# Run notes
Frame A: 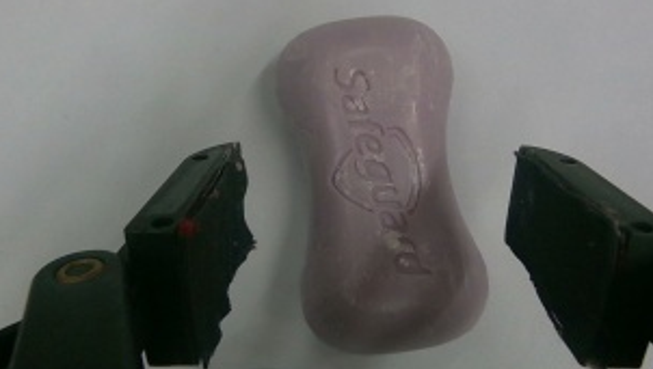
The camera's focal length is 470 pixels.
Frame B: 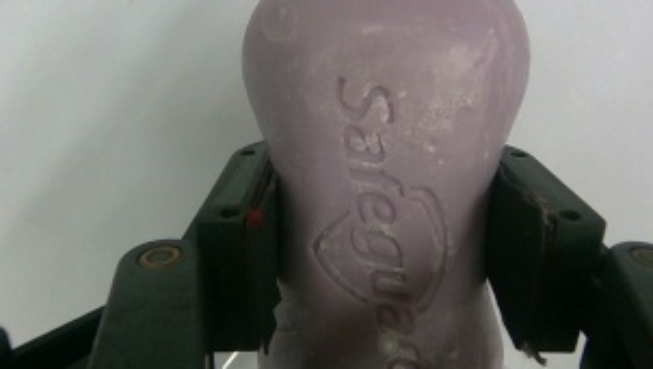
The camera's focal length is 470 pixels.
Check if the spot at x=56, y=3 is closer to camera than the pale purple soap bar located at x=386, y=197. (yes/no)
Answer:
no
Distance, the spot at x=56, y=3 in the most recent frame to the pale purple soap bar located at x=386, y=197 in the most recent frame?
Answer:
162 millimetres
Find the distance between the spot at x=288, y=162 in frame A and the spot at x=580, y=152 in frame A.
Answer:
94 millimetres
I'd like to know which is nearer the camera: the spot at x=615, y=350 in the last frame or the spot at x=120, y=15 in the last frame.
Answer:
the spot at x=615, y=350 in the last frame
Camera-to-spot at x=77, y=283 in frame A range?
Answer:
66 millimetres
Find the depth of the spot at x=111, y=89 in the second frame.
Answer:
172 millimetres
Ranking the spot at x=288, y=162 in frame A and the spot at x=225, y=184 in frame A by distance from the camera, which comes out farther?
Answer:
the spot at x=288, y=162 in frame A
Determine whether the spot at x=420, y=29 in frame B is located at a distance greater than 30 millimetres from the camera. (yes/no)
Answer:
yes
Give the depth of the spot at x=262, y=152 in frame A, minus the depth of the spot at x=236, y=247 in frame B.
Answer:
85 millimetres
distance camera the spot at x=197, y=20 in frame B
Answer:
168 millimetres
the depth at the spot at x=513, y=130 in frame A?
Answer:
150 millimetres
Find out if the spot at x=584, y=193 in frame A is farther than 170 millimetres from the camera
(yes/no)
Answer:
no
